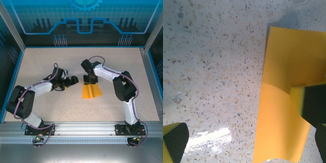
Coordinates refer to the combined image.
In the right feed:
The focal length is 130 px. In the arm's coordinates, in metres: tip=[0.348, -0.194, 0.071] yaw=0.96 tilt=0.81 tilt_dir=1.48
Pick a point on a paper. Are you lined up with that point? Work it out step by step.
Paper: pixel (290, 61)
Going straight down, the gripper lands at: (212, 109)
Offset right in the picture ≈ 0.105 m
Offset up in the picture ≈ 0.053 m
Picture right, in the arm's axes = (cos(yaw), sin(yaw)) = (cos(0.96), sin(0.96)) = (0.574, 0.819)
Picture up, in the arm's axes = (-sin(yaw), cos(yaw)) = (-0.819, 0.574)
Move = offset right × picture right + offset up × picture up = 0.105 × (0.574, 0.819) + 0.053 × (-0.819, 0.574) = (0.017, 0.116) m
Goal = tip + move = (0.348, -0.194) + (0.017, 0.116) = (0.365, -0.078) m
Length of the move = √(0.017² + 0.116²) = 0.117 m
Lined up (within 0.02 m)? 0.117 ≥ 0.02, so no
